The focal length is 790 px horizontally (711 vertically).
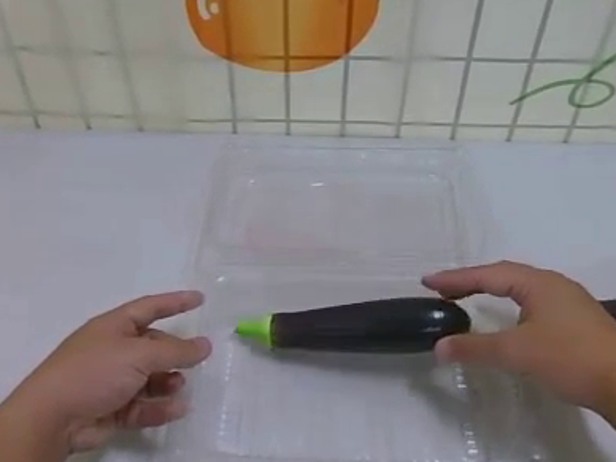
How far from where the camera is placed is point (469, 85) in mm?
695

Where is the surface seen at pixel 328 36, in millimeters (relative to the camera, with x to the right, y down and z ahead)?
(17, -182, 656)

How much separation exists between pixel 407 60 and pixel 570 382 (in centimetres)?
33.9

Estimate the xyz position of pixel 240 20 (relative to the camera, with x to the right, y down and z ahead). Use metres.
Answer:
(-0.057, -0.196, 0.646)

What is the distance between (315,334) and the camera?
573mm

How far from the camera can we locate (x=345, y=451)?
52.8cm

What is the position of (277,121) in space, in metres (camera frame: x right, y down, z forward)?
(-0.030, -0.118, 0.753)

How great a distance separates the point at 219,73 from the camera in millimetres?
699

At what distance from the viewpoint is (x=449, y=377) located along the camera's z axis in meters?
0.567

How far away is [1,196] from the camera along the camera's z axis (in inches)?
27.90

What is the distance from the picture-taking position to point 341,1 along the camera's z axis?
62.4cm

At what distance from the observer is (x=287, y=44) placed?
0.666m

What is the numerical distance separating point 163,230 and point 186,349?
19.7 centimetres

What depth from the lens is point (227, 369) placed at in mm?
565
